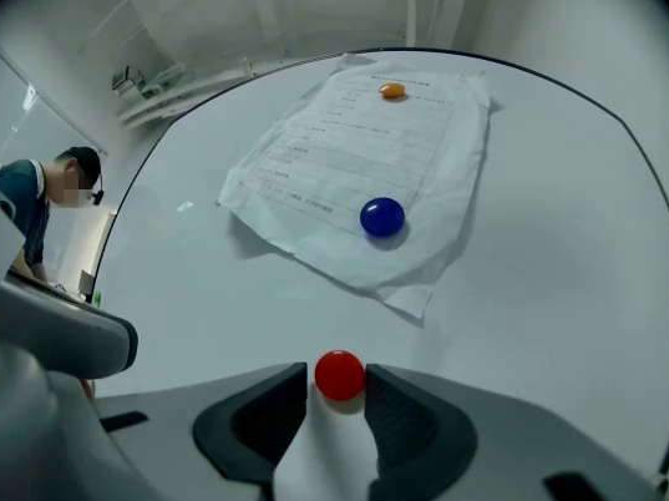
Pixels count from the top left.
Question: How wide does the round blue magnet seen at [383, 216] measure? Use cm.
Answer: Approx. 2.8 cm

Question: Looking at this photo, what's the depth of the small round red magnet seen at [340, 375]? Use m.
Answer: Approx. 0.112 m

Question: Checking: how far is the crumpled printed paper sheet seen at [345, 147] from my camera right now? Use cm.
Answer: Approx. 14.9 cm

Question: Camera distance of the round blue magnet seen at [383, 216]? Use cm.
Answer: Approx. 11.5 cm

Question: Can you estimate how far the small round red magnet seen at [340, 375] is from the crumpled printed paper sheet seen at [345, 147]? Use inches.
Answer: Approx. 7.2 in

